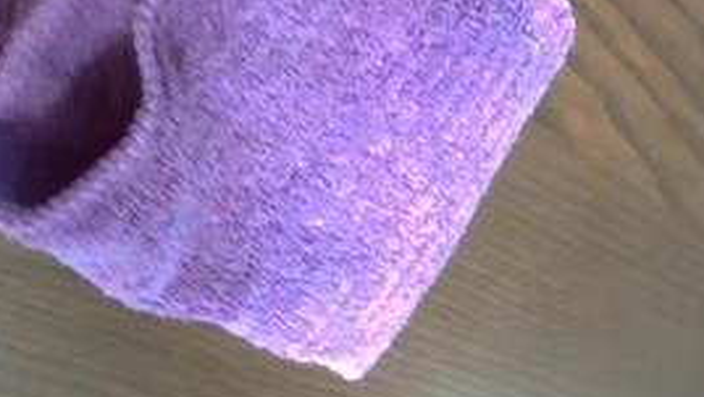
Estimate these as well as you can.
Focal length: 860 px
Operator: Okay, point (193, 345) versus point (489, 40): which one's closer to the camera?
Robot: point (489, 40)
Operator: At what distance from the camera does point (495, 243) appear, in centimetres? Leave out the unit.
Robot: 30.6
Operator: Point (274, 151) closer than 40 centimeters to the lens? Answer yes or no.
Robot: yes
